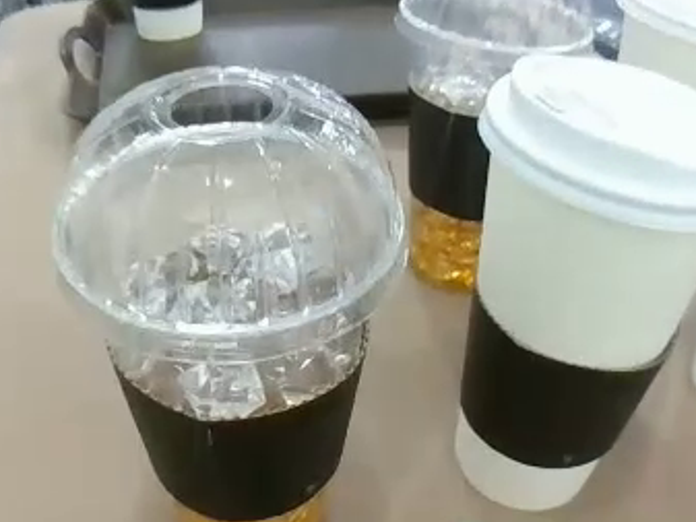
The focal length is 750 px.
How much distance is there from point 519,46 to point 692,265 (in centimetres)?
13.5

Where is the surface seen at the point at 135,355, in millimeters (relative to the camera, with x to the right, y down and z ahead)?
(-50, 22, 170)

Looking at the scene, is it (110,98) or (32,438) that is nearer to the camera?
(32,438)

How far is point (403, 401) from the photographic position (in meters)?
0.336

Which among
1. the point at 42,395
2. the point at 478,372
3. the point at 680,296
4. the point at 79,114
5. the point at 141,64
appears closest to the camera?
the point at 680,296

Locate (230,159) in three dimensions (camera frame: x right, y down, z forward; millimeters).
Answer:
(-25, -22, 160)

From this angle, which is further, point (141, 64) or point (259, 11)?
point (259, 11)

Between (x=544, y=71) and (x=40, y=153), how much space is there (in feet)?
1.295

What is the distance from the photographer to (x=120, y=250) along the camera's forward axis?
0.159 meters

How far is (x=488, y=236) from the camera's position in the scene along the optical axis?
0.242m

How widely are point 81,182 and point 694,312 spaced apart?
1.166 feet

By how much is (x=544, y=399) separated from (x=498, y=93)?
0.336ft

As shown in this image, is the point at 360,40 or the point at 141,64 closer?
the point at 141,64

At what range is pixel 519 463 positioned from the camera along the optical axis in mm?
272

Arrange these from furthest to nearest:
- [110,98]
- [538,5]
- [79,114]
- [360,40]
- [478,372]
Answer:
[360,40] → [110,98] → [79,114] → [538,5] → [478,372]

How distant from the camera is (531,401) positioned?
0.248 meters

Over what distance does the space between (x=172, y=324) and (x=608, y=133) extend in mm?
121

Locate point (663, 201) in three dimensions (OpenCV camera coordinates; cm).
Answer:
(8.2, -1.7, 18.3)

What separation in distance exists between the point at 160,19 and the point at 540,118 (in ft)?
1.717

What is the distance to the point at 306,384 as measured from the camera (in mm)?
185

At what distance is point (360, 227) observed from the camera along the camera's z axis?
173 millimetres

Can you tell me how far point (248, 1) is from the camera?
0.726 meters

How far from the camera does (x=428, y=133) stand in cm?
34.7
